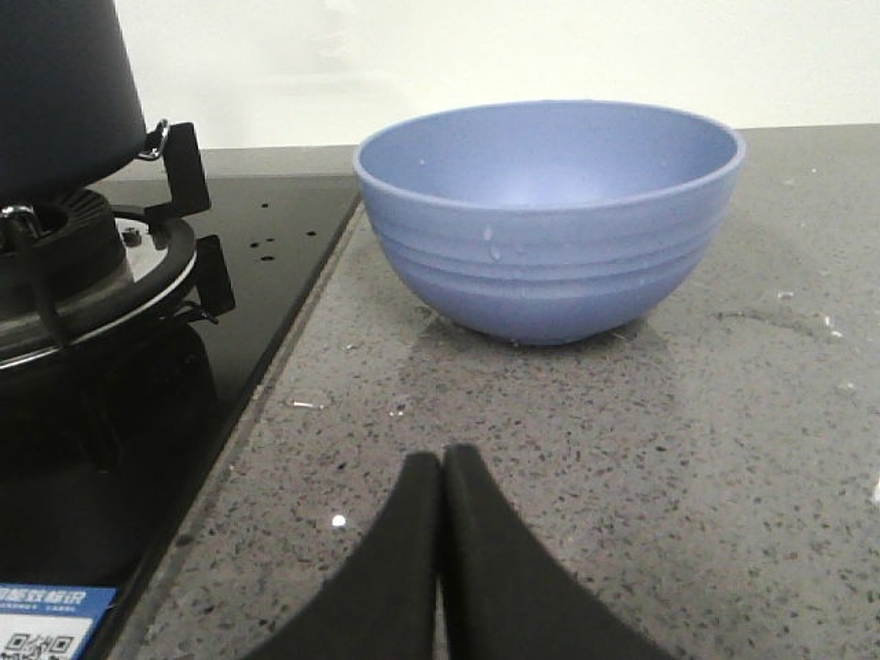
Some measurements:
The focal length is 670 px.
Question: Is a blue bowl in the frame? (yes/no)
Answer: yes

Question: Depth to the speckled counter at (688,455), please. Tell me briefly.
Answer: 212 millimeters from the camera.

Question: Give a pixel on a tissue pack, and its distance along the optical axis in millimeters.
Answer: I can't find the tissue pack in this picture.

